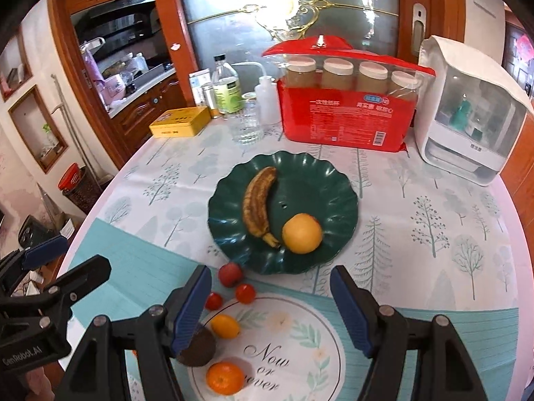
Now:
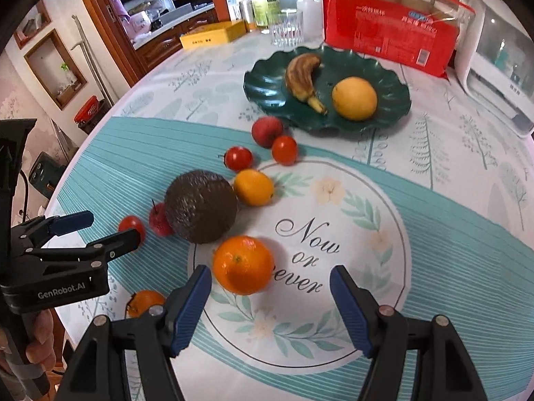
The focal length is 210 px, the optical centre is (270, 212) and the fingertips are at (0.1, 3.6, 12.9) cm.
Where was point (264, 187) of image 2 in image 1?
[232, 326]
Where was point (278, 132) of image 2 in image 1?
[239, 279]
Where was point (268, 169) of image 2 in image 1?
[234, 306]
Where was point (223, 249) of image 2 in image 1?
[211, 373]
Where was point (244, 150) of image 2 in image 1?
[214, 296]
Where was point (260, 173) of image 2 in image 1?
[228, 316]
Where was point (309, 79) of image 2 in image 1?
[263, 212]
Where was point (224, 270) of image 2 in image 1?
[213, 384]
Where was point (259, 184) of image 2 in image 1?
[228, 324]
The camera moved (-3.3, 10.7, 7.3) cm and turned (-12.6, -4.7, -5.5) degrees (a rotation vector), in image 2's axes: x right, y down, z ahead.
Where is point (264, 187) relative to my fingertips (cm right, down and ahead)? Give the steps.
Same point in image 1: (232, 326)
Lens distortion: too large to triangulate
Depth ≈ 17.9 cm
Right of the camera = (x − centre x) × depth ÷ focal length = (264 − 270) × 17.9 ÷ 210 = -0.5 cm
Down from the camera = (y − centre y) × depth ÷ focal length = (187 − 212) × 17.9 ÷ 210 = -2.1 cm
Offset = (right, down, depth) − fingertips = (-0.5, -2.1, 17.9) − (0.1, 3.6, 12.9) = (-0.6, -5.7, 5.0) cm
Between the fingers? no
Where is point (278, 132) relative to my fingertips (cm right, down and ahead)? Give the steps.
Same point in image 1: (239, 279)
Lens distortion: too large to triangulate
Depth ≈ 20.7 cm
Right of the camera ≈ 0.9 cm
Down from the camera ≈ -8.3 cm
Offset = (right, down, depth) − fingertips = (0.9, -8.3, 20.7) − (0.1, 3.6, 12.9) = (0.8, -11.9, 7.8) cm
Between the fingers? no
